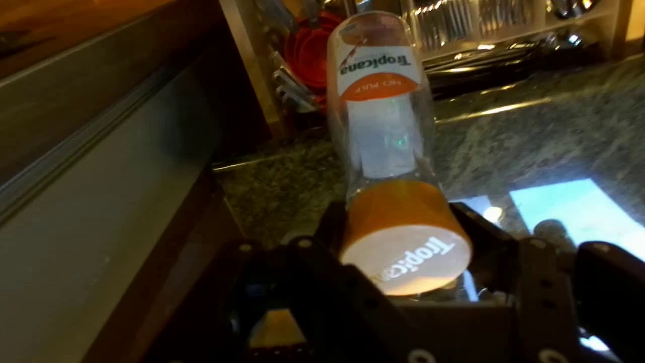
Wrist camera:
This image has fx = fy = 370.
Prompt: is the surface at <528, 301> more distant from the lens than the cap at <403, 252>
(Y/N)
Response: N

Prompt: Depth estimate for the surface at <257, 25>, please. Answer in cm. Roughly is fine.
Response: Around 47 centimeters.

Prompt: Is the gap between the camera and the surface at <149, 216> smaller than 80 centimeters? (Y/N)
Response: Y

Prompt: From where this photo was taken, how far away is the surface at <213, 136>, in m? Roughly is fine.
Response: Looks like 0.54 meters.

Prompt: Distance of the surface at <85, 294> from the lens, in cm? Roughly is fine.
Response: About 30 centimeters from the camera.

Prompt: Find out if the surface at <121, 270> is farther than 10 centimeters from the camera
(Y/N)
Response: Y

